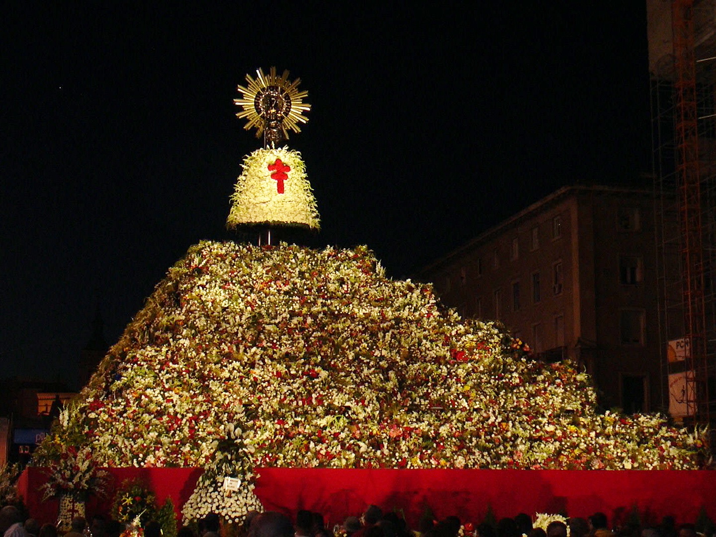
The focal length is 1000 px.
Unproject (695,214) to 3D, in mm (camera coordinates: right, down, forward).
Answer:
(14733, -2352, 43469)

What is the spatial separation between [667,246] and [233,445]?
4128cm

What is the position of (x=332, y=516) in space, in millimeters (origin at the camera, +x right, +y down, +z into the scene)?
(-526, 5093, 20484)

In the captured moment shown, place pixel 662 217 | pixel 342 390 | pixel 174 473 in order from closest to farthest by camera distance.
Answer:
pixel 174 473 < pixel 342 390 < pixel 662 217

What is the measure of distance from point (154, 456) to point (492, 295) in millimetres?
43841

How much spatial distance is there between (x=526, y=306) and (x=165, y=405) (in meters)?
37.9

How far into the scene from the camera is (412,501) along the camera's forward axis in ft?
68.2

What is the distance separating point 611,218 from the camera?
5488 centimetres

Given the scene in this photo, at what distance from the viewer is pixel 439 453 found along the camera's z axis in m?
23.7

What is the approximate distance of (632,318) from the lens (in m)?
54.3

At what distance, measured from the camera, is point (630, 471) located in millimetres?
22047

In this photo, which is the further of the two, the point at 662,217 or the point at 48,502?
the point at 662,217

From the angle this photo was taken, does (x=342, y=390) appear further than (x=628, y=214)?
No

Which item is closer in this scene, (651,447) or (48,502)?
(48,502)

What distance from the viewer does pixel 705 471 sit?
896 inches

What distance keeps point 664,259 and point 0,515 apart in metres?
40.1

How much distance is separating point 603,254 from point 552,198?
428cm

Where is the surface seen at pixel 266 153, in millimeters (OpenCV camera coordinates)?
(-3094, -3866, 33625)

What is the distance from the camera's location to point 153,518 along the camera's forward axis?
18.8 metres

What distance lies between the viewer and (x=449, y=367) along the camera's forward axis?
27.7 m

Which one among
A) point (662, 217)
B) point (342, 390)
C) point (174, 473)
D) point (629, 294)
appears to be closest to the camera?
point (174, 473)

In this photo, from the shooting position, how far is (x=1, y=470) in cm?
2442

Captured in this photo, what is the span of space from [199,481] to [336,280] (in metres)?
14.8
